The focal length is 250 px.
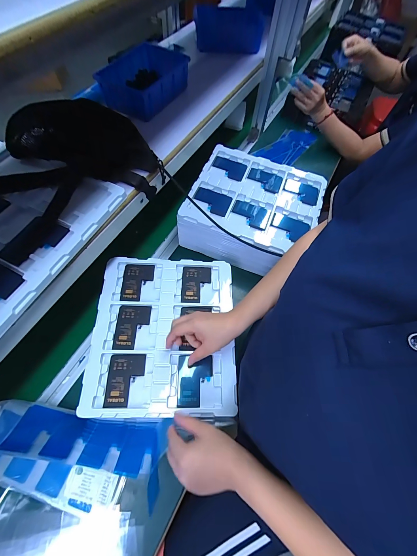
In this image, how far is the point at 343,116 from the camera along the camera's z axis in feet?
2.891

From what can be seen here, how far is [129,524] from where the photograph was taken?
425 mm

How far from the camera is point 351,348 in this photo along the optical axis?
0.627ft

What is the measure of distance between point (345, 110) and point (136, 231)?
34.11 inches

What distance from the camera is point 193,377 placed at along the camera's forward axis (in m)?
0.472

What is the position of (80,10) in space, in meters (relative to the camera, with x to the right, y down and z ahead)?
(-0.107, -0.225, 0.208)

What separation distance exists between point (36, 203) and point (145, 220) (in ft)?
0.904

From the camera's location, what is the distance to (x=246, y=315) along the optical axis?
0.424 m

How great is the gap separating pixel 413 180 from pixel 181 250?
0.552m

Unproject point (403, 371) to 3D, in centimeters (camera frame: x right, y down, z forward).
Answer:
(12.7, 6.1, 16.2)

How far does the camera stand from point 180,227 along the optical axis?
0.616 m

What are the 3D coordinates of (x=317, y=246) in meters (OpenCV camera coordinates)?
(0.124, -0.036, 0.283)

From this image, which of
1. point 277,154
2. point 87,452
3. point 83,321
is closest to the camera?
point 87,452

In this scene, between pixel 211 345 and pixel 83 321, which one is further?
pixel 83 321

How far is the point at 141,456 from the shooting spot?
1.440ft

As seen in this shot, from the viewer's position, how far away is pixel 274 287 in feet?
1.337

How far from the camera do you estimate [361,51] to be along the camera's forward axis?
854 millimetres

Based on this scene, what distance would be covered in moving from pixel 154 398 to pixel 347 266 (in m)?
0.390

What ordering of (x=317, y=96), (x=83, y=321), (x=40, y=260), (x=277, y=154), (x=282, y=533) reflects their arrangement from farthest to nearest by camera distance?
1. (x=277, y=154)
2. (x=317, y=96)
3. (x=83, y=321)
4. (x=40, y=260)
5. (x=282, y=533)

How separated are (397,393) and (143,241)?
2.164 ft

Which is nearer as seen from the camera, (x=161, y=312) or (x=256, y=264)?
(x=161, y=312)

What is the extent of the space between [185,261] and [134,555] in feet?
1.739
